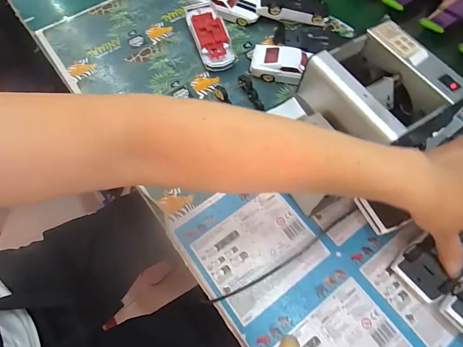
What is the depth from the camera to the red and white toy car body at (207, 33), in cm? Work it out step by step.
Opposite edges: (197, 4), (224, 70)
Actual size across the line of sight ≈ 11.9 cm
Size in pixels = √((224 − 197)² + (70 − 4)²) = 71 px
Focal length ≈ 330 px
Depth = focal length × actual size / size in pixels = 330 × 11.9 / 71 = 55.3 cm
